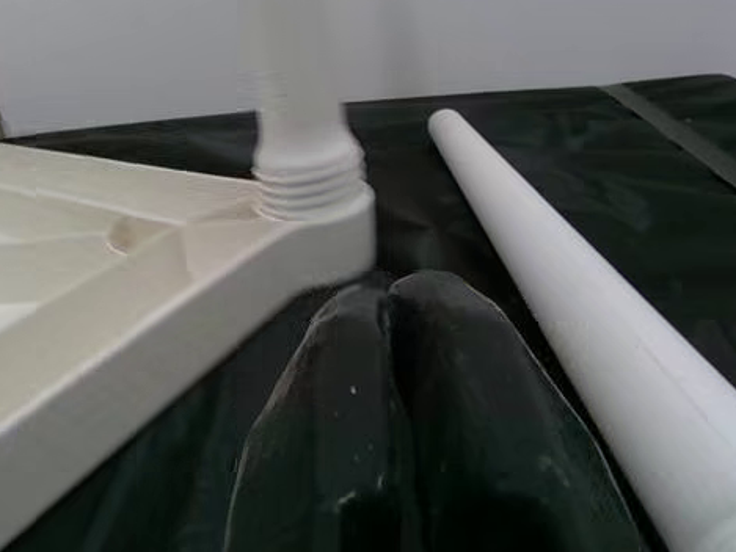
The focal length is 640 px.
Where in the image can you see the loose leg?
(589,325)

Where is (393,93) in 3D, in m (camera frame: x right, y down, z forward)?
(0.020, -0.153, 0.527)

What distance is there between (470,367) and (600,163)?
0.342 meters

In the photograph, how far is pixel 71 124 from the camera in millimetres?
542

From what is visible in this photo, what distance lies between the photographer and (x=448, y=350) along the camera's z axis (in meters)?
0.071

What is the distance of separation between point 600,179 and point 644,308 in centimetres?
18.1

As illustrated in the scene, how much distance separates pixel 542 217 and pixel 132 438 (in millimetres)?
160

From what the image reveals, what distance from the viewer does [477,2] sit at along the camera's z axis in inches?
19.40

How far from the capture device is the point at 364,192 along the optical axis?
0.260 m

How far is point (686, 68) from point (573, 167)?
21.3cm

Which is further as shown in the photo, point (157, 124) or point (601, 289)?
point (157, 124)

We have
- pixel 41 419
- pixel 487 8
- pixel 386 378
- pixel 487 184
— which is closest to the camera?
pixel 386 378

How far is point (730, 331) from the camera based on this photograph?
0.721 ft

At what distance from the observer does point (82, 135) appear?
0.525 meters

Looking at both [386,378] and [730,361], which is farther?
[730,361]

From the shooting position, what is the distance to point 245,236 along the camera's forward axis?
239 mm

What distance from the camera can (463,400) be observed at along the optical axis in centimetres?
6.6

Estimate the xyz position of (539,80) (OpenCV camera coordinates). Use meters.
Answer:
(0.138, -0.159, 0.519)
